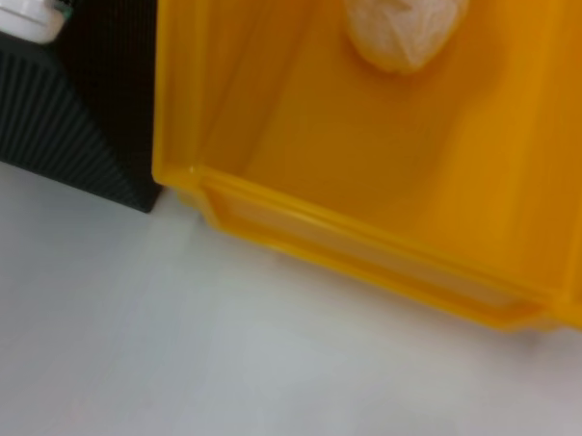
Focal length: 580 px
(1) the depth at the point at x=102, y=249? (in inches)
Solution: 9.1 in
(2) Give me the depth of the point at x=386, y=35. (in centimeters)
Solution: 22.9 cm
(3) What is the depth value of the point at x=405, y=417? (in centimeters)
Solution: 21.4 cm
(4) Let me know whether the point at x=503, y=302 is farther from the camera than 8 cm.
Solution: Yes
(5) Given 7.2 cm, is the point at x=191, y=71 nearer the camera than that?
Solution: No
